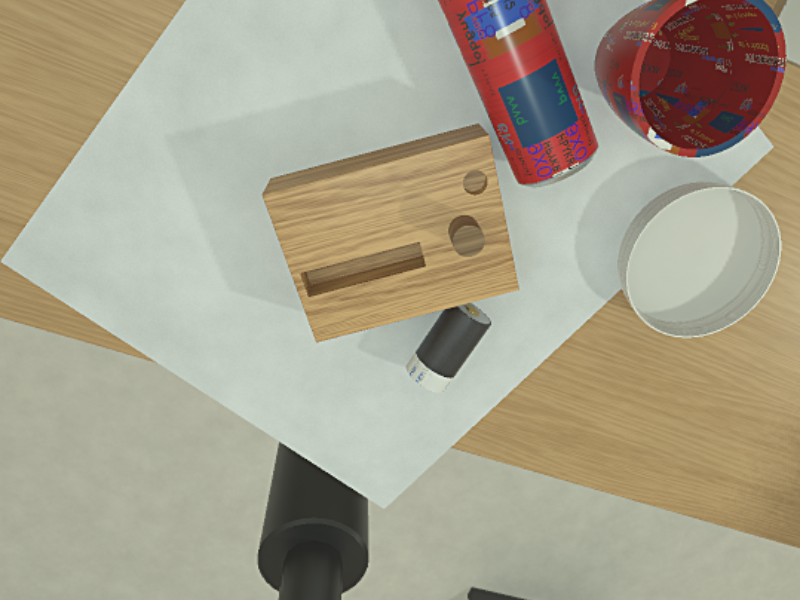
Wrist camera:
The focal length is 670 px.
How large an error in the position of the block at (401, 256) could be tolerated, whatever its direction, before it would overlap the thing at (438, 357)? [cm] 0.6
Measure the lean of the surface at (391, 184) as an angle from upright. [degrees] 90
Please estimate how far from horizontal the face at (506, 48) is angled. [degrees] 13
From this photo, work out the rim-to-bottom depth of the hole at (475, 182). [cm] 0.9
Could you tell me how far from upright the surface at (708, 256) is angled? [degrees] 90
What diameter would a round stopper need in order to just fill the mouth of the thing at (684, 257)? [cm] 10.5
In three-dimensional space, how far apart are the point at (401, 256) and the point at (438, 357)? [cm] 7.4
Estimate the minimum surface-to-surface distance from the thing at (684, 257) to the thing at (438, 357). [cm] 9.5
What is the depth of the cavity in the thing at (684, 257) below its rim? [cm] 2.1
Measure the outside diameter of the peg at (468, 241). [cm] 1.9
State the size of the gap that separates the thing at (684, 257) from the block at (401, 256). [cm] 7.6
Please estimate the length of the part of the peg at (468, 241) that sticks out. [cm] 2.1
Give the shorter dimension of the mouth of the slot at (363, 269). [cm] 1.7
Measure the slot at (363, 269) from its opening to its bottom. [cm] 2.1
